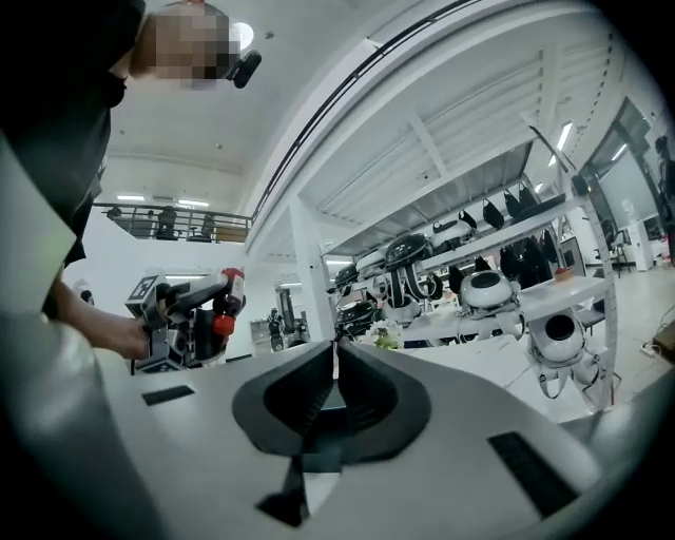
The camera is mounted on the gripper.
Figure out whether the surface at (400, 256) or the surface at (286, 235) is nearer the camera. Answer in JSON. -> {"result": "surface at (400, 256)"}
What's the depth to the surface at (277, 295)? I need it in feet. No need to be exact. Answer in JSON. -> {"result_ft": 16}
Depth ordering question: the surface at (321, 207) in front of the surface at (473, 182) relative to the camera? Answer in JSON. -> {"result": false}
Distance of the surface at (284, 151) from the lens? I need it in feet. No need to be exact. Answer in JSON. -> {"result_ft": 11}
Let me know the depth of the surface at (255, 287). I need it in feet. No need to be exact. Answer in JSON. -> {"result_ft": 15}
In the actual world, the surface at (255, 287) is how far from the surface at (284, 151)? I need it in feet. No need to be exact. Answer in JSON. -> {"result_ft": 13}
how far away is the surface at (473, 182) from the surface at (277, 295)
I need it in feet. No need to be exact. Answer in JSON. -> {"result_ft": 16}
